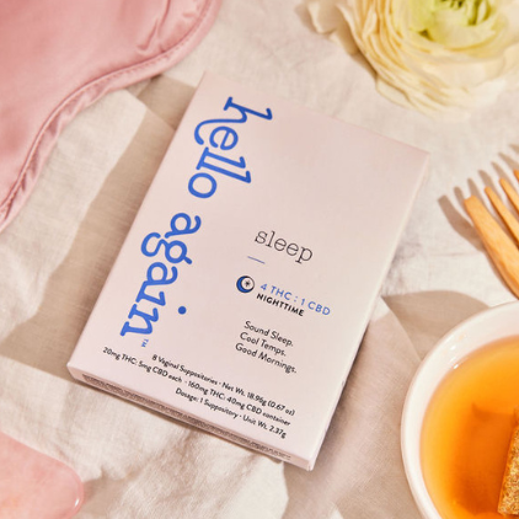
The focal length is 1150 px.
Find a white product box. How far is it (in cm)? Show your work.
Pixel: (250, 271)
Opposite edges: (180, 418), (324, 116)
Apparent span = √((324 - 180)² + (418 - 116)²) = 335 px
Actual span ≈ 11.6 cm
Depth = focal length × actual span / apparent span = 1150 × 11.6 / 335 = 39.8 cm
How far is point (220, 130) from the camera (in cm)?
41.2
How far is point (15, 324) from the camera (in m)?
0.420
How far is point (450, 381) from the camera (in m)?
0.392
